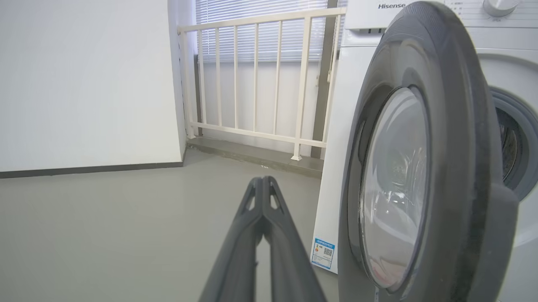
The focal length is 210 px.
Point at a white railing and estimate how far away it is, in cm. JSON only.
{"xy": [335, 11], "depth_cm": 104.0}
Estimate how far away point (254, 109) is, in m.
1.522
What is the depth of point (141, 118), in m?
1.390
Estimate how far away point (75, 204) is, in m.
1.001
